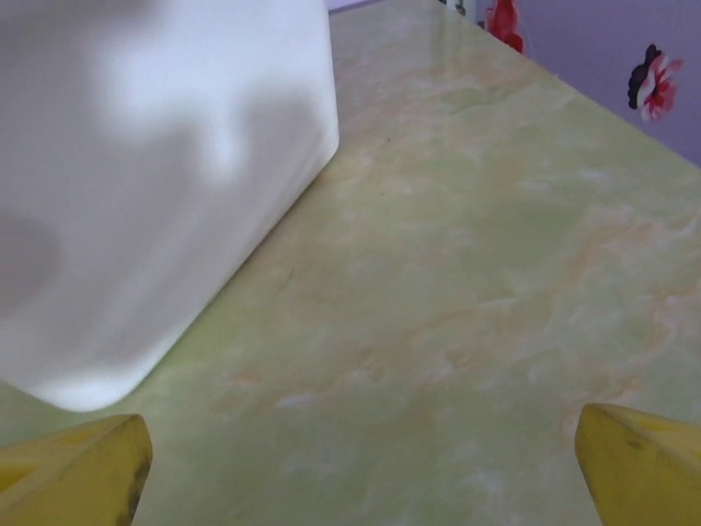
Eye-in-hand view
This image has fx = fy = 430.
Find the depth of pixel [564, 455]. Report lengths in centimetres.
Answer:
That's 12.8 centimetres.
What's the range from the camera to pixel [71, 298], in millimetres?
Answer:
It's roughly 121 millimetres from the lens.
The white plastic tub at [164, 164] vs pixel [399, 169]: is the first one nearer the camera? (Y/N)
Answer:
Y
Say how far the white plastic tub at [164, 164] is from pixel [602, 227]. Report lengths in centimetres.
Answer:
Roughly 17.7 centimetres.
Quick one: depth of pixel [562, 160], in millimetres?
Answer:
219 millimetres or so.
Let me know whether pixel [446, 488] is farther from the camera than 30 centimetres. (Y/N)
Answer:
N
